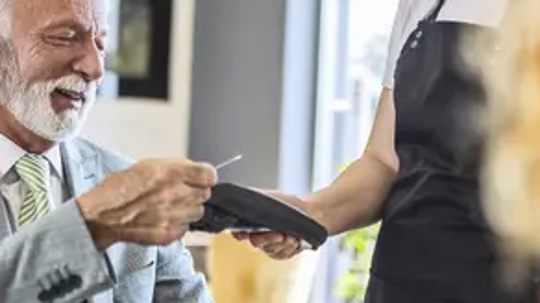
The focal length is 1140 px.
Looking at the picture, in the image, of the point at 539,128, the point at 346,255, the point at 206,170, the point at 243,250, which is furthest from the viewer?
the point at 346,255

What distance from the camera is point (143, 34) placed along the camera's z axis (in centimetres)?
644

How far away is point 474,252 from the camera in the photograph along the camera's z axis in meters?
1.93

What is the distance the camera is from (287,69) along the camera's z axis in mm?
5937

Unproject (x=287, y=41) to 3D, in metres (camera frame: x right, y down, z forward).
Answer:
(0.09, -0.57, 5.93)

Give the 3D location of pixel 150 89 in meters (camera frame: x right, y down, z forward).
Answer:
(-0.68, -0.35, 6.48)

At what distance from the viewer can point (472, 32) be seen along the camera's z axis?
6.58 feet

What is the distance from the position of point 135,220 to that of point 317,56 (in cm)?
451

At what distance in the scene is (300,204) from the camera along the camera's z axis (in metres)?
2.11

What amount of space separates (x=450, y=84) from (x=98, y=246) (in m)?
0.76

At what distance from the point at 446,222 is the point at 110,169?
0.63 metres

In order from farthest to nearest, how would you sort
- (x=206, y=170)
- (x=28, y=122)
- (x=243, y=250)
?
(x=243, y=250) > (x=28, y=122) > (x=206, y=170)

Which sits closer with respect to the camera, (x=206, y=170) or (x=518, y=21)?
(x=518, y=21)

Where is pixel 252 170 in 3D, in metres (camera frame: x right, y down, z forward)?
(-0.09, 0.11, 6.16)

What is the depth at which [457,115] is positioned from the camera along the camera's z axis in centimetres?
200

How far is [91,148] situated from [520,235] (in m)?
1.51

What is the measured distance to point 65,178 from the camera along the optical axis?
2028 mm

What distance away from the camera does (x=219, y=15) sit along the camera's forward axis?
21.0 feet

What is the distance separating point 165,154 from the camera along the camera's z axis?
6464 millimetres

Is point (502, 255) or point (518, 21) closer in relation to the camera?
point (518, 21)

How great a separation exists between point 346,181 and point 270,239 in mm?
414

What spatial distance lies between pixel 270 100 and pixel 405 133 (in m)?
3.98
